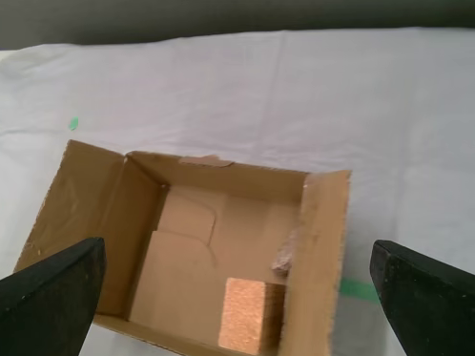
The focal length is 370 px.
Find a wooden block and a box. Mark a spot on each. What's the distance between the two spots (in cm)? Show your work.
Wooden block: pixel (252, 314), depth ≈ 31.9 cm
Box: pixel (186, 223), depth ≈ 50.7 cm
Offset in the image plane ≈ 9.0 cm
Depth offset = 50.7 - 31.9 = 18.8 cm
Total distance = √(offset in the image plane² + depth offset²) = √(9.0² + 18.8²) = 20.8 cm
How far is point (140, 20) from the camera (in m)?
0.781
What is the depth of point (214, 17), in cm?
71.7
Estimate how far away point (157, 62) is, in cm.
64.3
